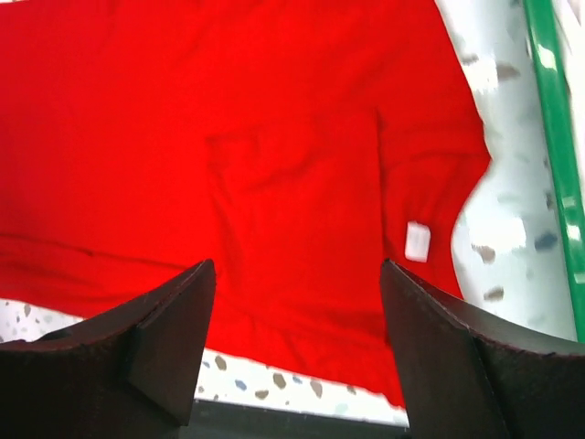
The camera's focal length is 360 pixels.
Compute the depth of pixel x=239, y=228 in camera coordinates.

That's 0.346 meters.

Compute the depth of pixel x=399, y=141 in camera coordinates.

That's 0.275 meters.

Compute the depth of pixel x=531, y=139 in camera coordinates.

That's 0.246 meters.

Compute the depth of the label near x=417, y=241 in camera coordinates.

That's 0.286 meters.

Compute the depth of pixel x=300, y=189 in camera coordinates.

That's 0.314 meters.

